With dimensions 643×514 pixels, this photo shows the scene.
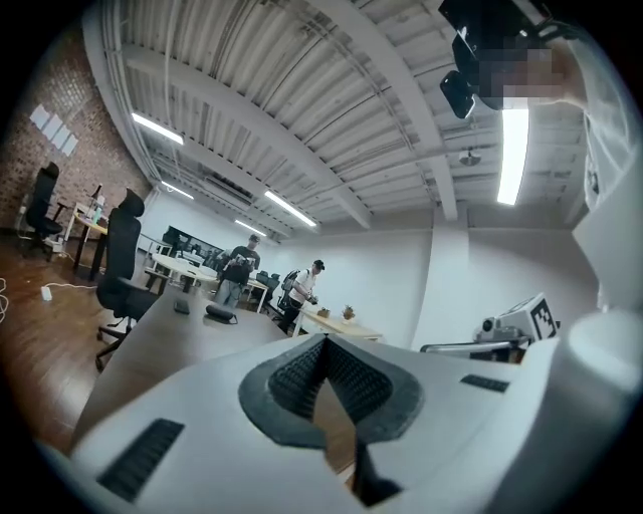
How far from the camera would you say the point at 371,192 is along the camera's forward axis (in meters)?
2.549

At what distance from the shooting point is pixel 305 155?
77.58 inches

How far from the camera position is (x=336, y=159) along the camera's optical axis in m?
2.065

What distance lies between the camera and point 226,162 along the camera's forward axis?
263.1 cm

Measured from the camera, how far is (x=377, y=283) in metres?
2.675

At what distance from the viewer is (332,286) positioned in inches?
133.31

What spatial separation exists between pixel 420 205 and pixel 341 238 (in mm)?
1910

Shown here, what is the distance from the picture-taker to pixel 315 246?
14.026 ft

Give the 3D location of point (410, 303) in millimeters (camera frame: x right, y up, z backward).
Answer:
(1367, -727, -2158)

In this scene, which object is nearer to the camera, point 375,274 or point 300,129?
point 300,129

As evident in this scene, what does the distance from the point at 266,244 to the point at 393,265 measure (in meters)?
4.291

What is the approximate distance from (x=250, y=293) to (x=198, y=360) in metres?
4.464

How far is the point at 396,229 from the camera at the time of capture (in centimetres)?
273.9

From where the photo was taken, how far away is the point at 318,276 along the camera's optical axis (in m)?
3.791

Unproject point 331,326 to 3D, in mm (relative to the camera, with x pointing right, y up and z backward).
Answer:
(95, -898, -1869)

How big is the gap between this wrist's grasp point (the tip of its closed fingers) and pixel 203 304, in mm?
1112

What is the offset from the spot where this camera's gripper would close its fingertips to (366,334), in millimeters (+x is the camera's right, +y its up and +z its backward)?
(578, -1015, -1818)

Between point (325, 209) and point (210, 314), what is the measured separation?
3.293 m

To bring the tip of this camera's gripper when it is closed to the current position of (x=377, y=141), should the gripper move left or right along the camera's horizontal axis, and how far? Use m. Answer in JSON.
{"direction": "right", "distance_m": 0.666}

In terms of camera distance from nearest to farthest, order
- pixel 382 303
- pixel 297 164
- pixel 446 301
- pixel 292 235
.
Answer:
pixel 446 301
pixel 297 164
pixel 382 303
pixel 292 235

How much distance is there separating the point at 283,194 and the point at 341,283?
251.4 cm

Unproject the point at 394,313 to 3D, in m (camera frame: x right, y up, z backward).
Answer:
(1.154, -0.919, -2.274)

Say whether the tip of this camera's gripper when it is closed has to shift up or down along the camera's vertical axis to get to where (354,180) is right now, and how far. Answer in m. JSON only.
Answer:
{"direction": "up", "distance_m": 1.177}

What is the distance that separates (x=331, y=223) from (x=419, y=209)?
2.274 m

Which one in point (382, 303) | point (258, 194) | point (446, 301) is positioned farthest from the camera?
point (258, 194)

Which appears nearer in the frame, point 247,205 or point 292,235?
point 247,205

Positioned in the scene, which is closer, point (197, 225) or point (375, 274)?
point (375, 274)
